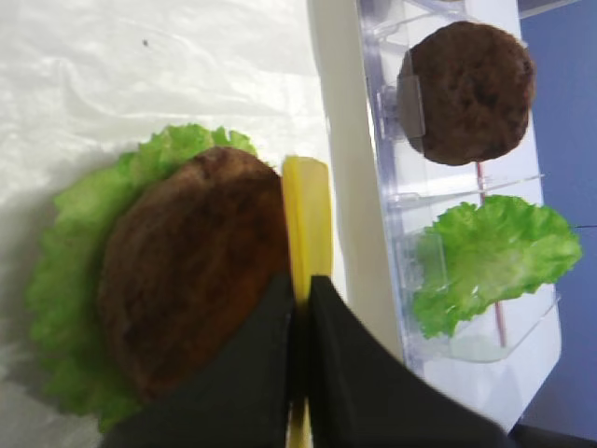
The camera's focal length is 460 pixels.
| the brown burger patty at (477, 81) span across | 6.6 centimeters |
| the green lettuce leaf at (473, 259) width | 9.7 centimeters |
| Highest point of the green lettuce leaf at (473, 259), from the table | 8.9 centimeters |
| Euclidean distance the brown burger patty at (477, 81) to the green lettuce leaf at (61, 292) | 25.0 centimeters |
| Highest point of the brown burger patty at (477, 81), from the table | 8.7 centimeters |
